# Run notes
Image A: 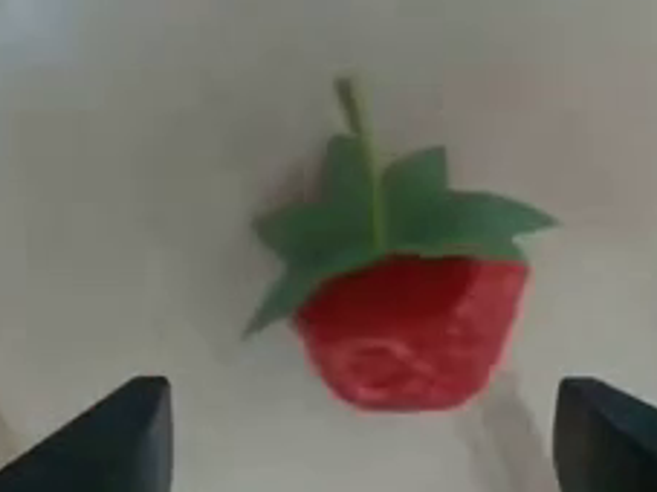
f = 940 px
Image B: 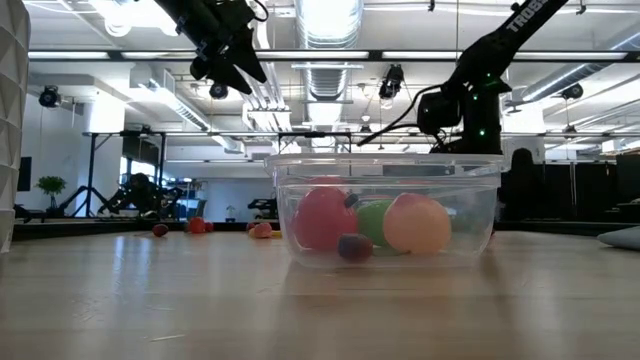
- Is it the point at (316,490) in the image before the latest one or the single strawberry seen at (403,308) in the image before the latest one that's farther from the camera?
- It's the point at (316,490) in the image before the latest one.
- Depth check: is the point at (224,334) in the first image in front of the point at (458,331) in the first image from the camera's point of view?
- no
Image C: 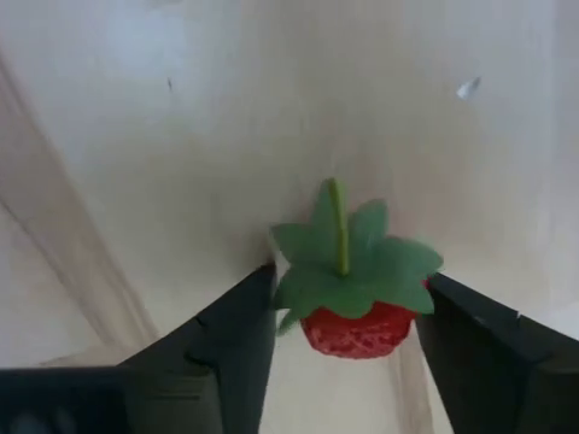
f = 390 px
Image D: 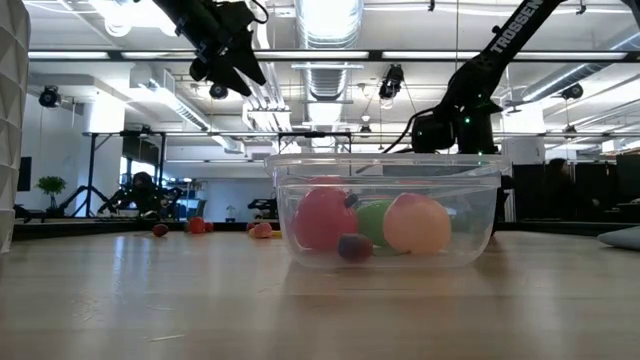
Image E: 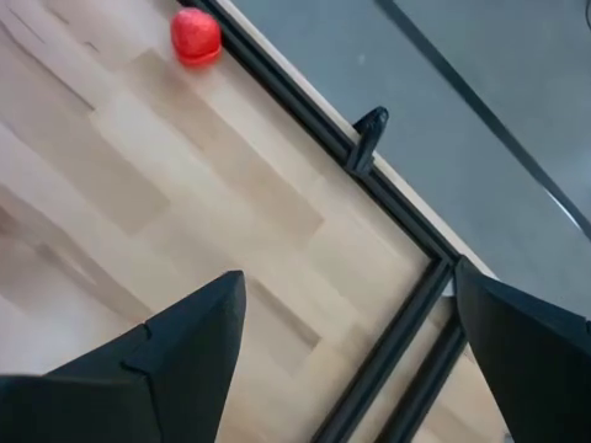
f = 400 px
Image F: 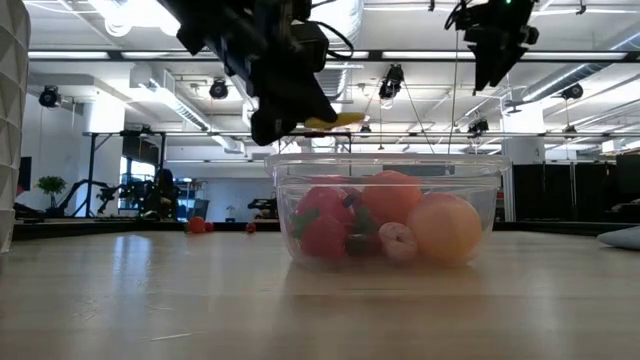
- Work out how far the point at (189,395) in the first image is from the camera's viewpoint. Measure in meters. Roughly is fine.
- 0.15 meters from the camera.
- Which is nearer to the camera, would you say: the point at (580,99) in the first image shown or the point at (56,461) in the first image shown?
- the point at (56,461) in the first image shown
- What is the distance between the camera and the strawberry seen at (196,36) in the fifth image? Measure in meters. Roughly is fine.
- 0.34 meters, roughly.
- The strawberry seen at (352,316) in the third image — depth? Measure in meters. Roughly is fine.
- It's about 0.09 meters away.
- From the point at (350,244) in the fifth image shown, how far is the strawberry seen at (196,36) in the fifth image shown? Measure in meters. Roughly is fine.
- Straight line: 0.23 meters.
